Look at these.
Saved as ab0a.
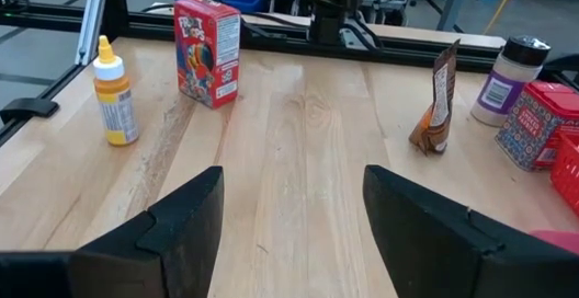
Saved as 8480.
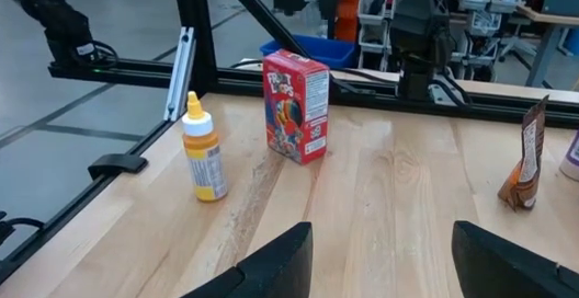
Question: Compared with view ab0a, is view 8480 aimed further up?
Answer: yes

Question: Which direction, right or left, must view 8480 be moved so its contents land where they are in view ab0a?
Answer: left

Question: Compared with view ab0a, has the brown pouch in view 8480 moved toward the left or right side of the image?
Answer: right

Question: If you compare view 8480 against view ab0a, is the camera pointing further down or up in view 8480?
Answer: up

